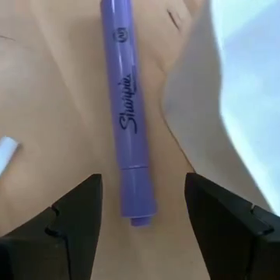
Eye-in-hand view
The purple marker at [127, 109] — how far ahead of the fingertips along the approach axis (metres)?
0.029 metres
